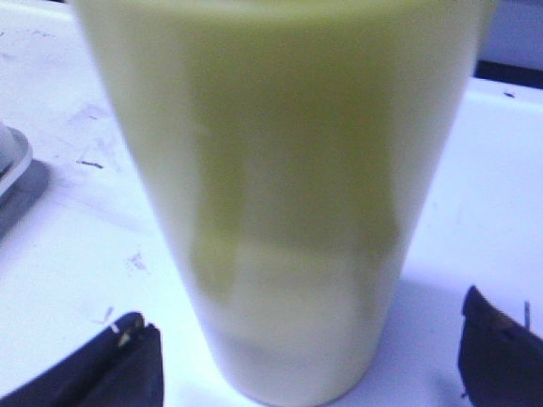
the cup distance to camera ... 2.5 inches
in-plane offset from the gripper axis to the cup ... 0.2 inches left, 2.4 inches up
